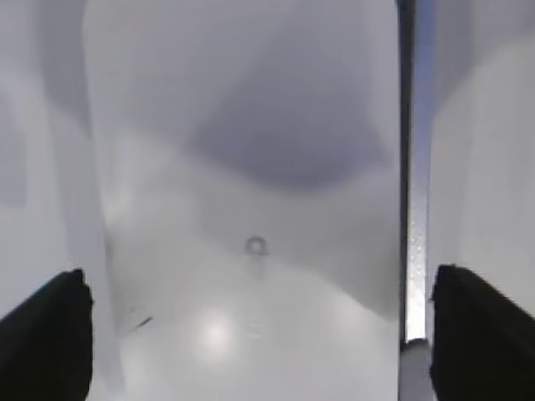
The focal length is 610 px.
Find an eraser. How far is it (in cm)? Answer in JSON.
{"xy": [245, 189], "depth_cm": 12.6}
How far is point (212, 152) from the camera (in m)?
0.124
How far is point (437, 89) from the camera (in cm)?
16.3
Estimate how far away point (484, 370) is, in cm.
9.6
